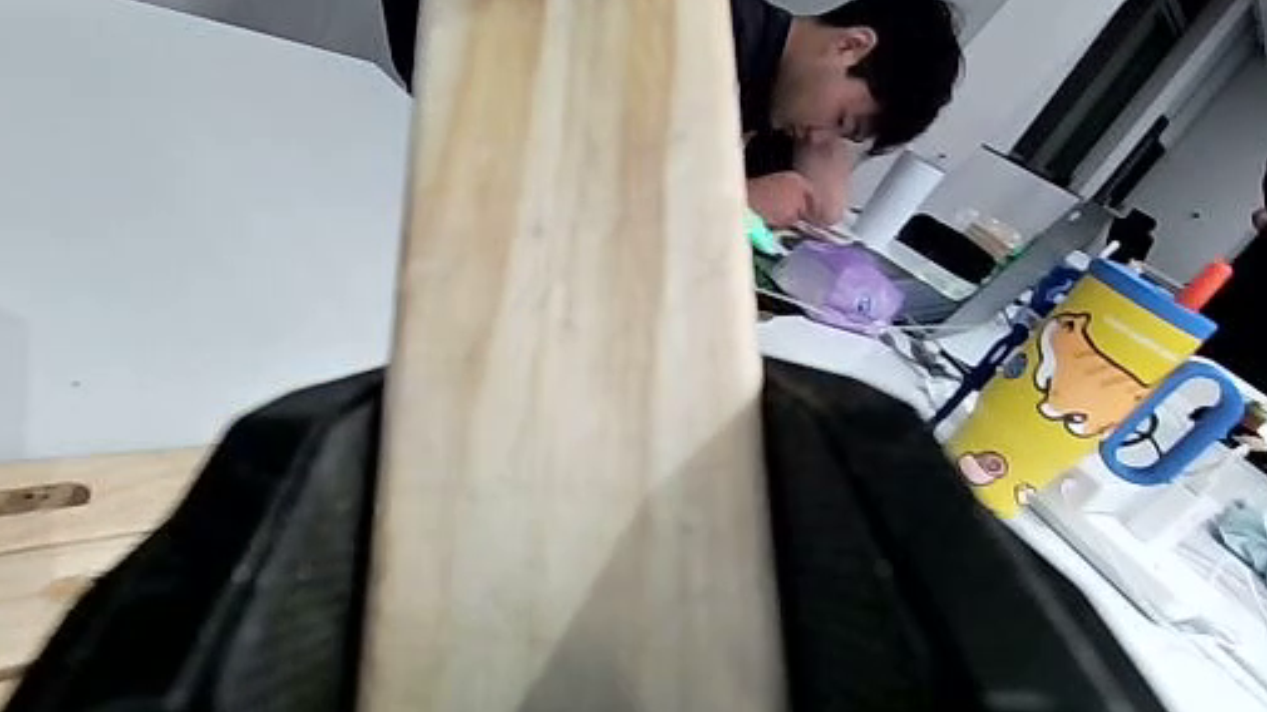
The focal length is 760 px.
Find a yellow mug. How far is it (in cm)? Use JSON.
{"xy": [1097, 367], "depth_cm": 52.5}
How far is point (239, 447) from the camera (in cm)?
6.7
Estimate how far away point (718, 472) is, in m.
0.076
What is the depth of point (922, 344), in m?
0.945
